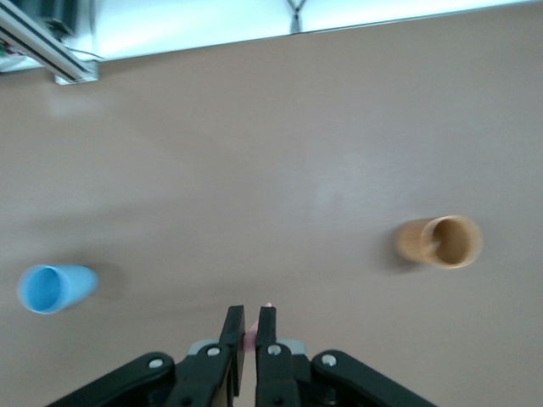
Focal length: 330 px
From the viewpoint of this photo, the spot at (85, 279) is 60.7 centimetres away.
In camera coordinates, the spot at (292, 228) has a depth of 63.6 centimetres.
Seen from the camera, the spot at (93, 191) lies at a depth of 65.5 centimetres.
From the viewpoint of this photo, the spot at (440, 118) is 63.6 centimetres away.
